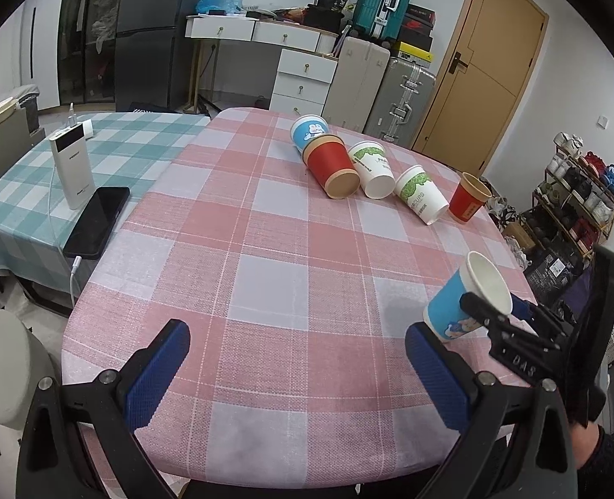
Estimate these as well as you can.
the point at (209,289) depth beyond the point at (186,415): 80 mm
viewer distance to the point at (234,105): 1796 mm
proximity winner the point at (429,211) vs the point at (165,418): the point at (165,418)
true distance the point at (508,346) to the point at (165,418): 252 mm
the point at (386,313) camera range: 261 mm
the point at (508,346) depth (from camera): 133 mm
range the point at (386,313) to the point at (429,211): 206 mm
